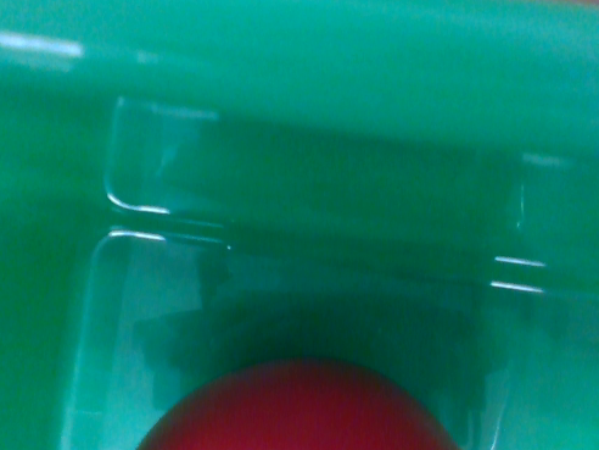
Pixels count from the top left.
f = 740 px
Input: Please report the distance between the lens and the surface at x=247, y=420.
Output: Looks like 13.1 cm.
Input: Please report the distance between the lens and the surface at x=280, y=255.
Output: Looks like 18.5 cm.
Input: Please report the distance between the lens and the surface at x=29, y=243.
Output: Looks like 16.5 cm.
